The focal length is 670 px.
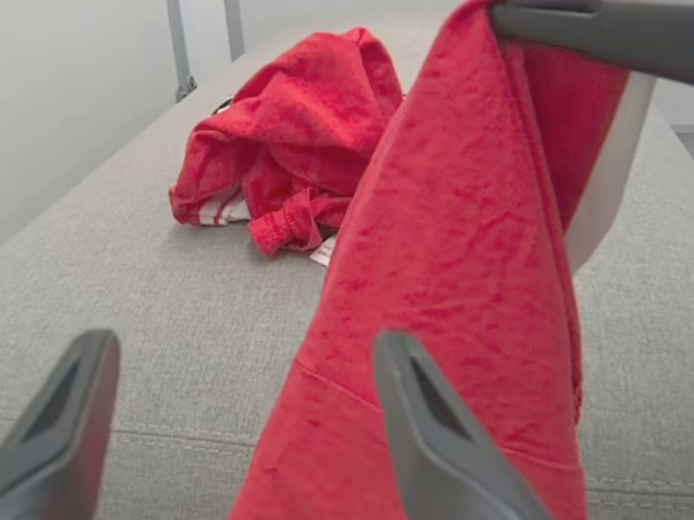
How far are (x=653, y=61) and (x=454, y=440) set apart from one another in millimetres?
131

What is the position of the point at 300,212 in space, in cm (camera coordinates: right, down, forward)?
(-2.6, -2.7, 37.5)

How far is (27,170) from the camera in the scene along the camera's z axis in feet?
2.966

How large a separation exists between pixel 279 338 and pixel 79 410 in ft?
0.830

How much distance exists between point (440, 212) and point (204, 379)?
0.171m

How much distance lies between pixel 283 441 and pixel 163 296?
0.182 metres

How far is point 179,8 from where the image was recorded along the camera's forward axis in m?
1.383

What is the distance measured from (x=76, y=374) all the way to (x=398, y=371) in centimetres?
4.4

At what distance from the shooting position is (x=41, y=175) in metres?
0.931

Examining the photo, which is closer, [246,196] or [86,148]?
[246,196]

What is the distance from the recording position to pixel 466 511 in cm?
7.2

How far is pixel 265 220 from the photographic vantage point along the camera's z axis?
385mm

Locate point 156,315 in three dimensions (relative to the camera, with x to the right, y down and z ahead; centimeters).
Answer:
(-10.4, 3.0, 35.7)

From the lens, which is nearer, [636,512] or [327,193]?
[636,512]

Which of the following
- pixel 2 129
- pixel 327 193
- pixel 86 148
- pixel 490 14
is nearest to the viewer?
pixel 490 14

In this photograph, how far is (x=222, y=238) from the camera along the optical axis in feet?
1.363

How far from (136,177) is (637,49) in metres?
0.428

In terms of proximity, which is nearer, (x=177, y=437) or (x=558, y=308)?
(x=558, y=308)

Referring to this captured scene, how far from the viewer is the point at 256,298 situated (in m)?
0.360

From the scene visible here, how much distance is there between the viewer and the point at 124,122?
117.6 centimetres

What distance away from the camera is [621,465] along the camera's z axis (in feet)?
0.910

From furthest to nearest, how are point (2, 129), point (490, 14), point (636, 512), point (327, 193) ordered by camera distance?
point (2, 129) → point (327, 193) → point (636, 512) → point (490, 14)

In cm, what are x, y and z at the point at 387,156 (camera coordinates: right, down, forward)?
(1.2, -3.1, 20.5)
